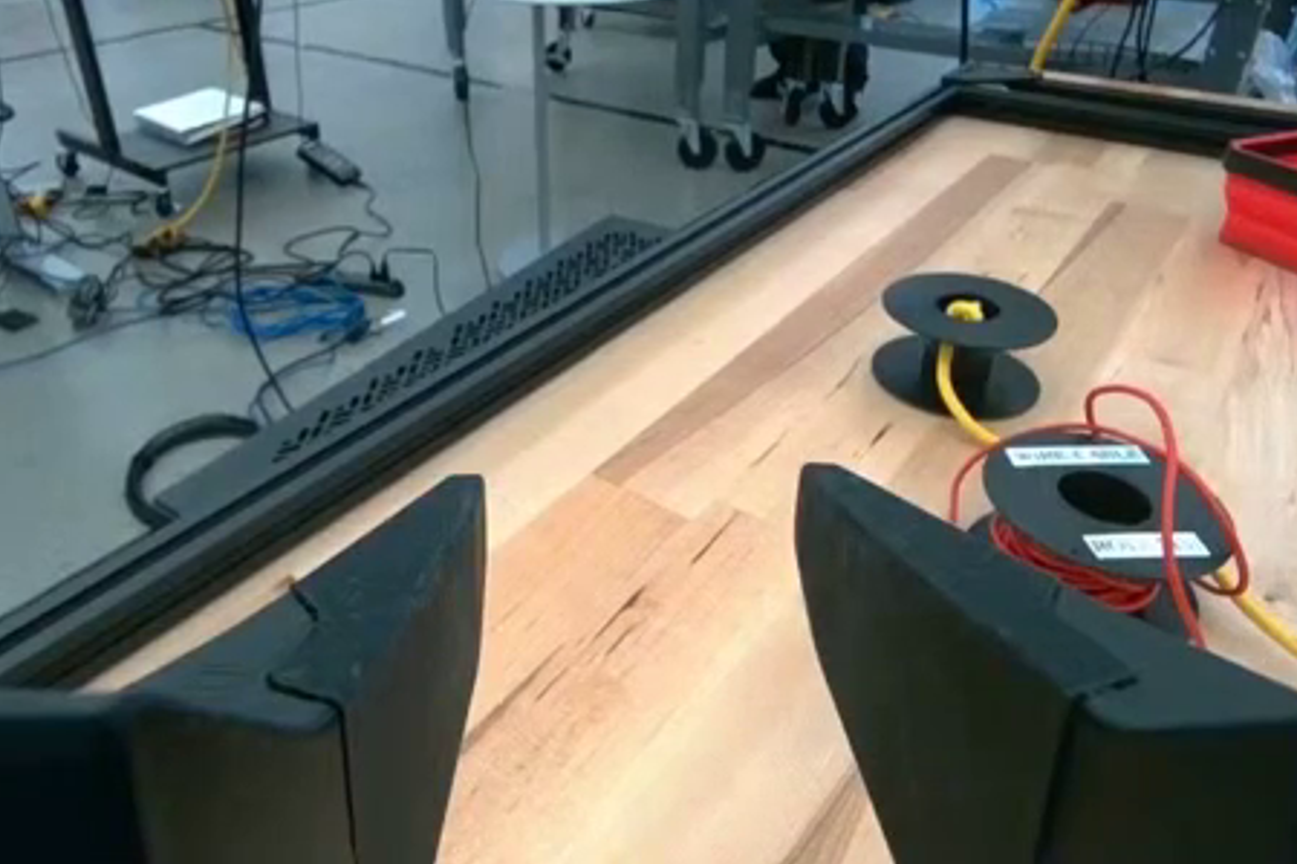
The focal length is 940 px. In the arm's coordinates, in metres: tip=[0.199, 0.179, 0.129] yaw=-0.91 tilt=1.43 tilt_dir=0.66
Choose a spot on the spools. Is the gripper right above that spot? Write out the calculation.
Spools: at (1029, 492)
Spot straight below the gripper: below the image
Gap right in the image ≈ 0.130 m
Gap up in the image ≈ 0.142 m
Image right, in the arm's axes = (cos(yaw), sin(yaw)) = (cos(-0.91), sin(-0.91)) = (0.614, -0.790)
Image up, in the arm's axes = (-sin(yaw), cos(yaw)) = (0.790, 0.614)
Move = gap right * image right + gap up * image up = 0.130 * (0.614, -0.790) + 0.142 * (0.790, 0.614) = (0.192, -0.016) m
Target = tip + move = (0.199, 0.179) + (0.192, -0.016) = (0.391, 0.163) m
Distance to move = sqrt(0.192^2 + (-0.016)^2) = 0.193 m
Lined up (within 0.02 m)? 0.193 >= 0.02, so no
